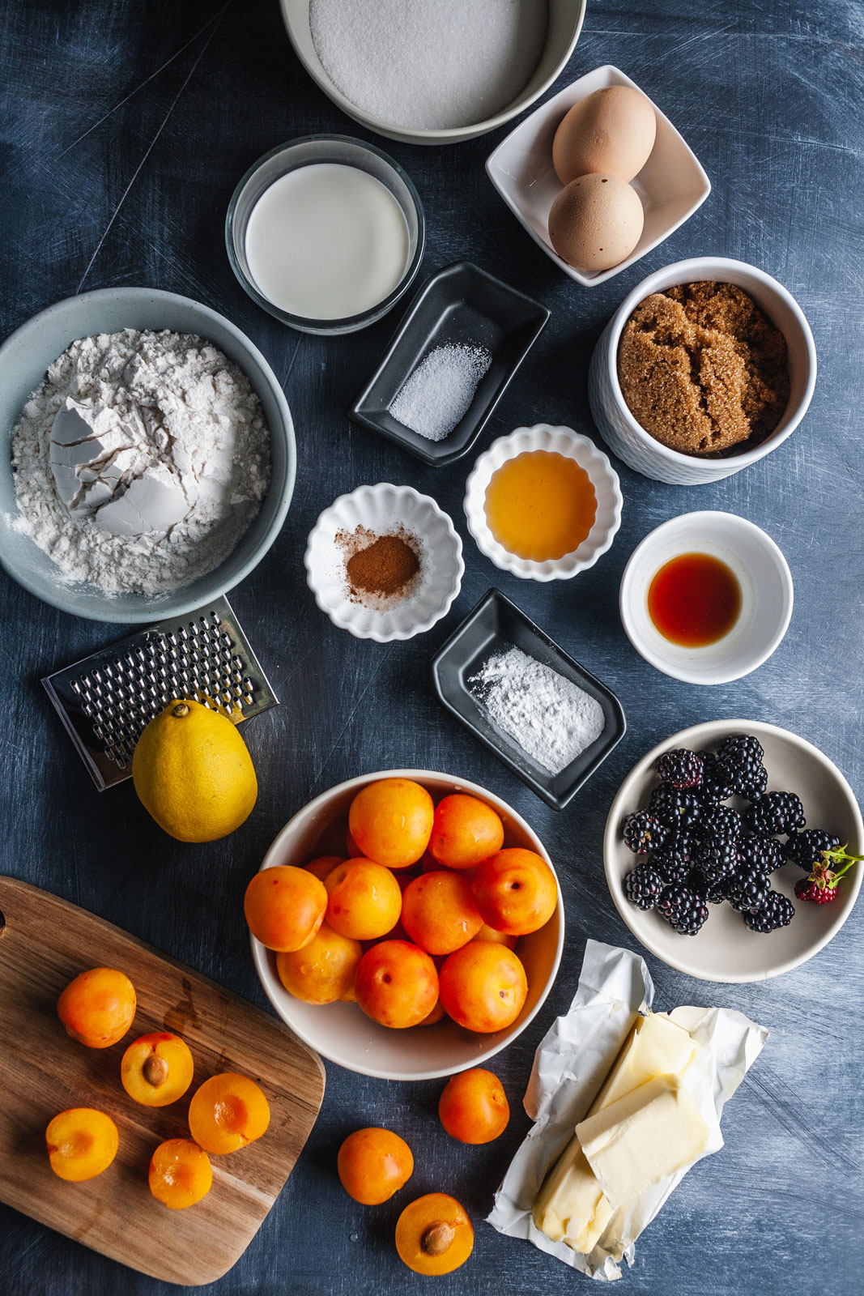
The white butter wrapper paper — depth? 46.2 centimetres.
I want to know how far the metal grater is from the camera. Looks like 46.0 centimetres.
Please report the distance between the lens and the white ceramic bowl seen at (349, 1019). Maybe 43.9 centimetres.
Let me know the depth of the white bowl of yellow plum seen at (406, 923). Depth: 42.4 centimetres.
is the square white dish with eggs seen at (540, 181) closer than 20 centimetres to the camera
True or false? False.
How far is the white bowl of yellow plum seen at (406, 923) to the white ceramic bowl seen at (349, 1019)? Just about 5.5 centimetres.
